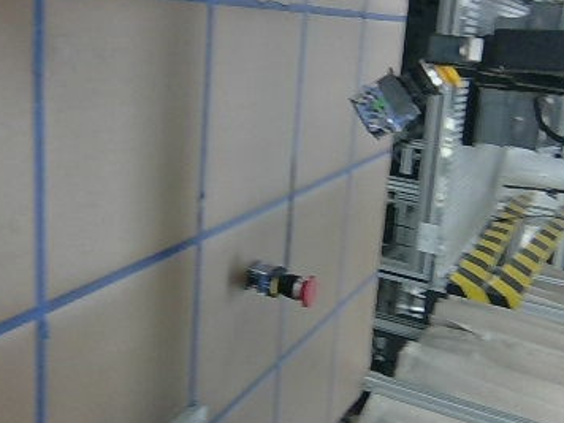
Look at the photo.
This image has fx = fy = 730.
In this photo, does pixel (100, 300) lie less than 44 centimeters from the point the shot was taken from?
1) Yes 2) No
2
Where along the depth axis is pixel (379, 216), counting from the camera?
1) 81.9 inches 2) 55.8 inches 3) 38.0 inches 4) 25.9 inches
2
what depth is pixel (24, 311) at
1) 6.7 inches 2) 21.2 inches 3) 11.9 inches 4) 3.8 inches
2
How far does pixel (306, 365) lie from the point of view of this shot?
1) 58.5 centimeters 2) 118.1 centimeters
2
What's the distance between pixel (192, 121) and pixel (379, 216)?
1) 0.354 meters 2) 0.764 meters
2
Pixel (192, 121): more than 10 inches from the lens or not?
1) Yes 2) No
1
